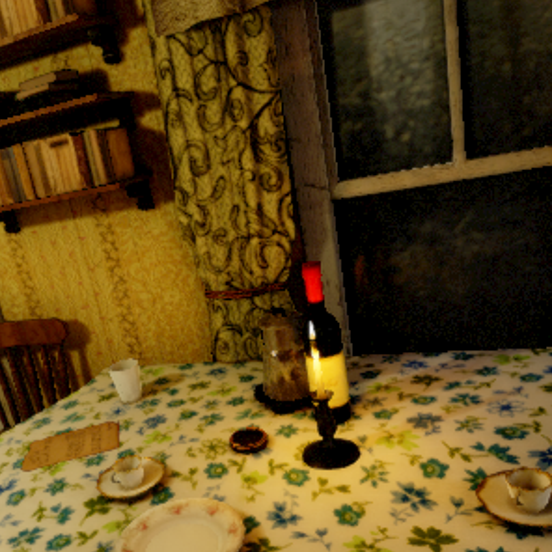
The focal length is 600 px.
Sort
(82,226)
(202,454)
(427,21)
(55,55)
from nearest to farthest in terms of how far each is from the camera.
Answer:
(202,454) → (427,21) → (55,55) → (82,226)

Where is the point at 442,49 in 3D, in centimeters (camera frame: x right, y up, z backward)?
(50, 69, -207)

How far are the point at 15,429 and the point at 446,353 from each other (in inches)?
60.6

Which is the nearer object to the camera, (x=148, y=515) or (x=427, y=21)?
(x=148, y=515)

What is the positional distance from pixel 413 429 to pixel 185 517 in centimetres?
67

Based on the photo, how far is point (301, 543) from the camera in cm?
127

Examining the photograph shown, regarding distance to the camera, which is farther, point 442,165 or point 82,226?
point 82,226

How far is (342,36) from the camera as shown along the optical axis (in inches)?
83.5

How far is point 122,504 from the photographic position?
1483mm

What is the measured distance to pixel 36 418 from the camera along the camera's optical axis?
2080 mm

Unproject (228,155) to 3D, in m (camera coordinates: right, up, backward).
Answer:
(-0.18, 0.40, -2.10)

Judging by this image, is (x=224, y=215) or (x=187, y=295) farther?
(x=187, y=295)

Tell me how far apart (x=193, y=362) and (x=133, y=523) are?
4.03 feet

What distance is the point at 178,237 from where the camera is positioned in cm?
240

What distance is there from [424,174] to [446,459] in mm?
1011

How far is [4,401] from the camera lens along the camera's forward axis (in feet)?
9.50

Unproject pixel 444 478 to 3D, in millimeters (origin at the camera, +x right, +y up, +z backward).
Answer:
(383, -481, -1439)

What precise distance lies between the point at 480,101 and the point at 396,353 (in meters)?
0.91

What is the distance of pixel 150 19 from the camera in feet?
6.67

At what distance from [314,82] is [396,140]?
34cm

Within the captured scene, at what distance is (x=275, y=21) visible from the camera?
2066 mm

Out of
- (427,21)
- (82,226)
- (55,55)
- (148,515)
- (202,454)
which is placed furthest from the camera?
(82,226)

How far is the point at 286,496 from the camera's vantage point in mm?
1436
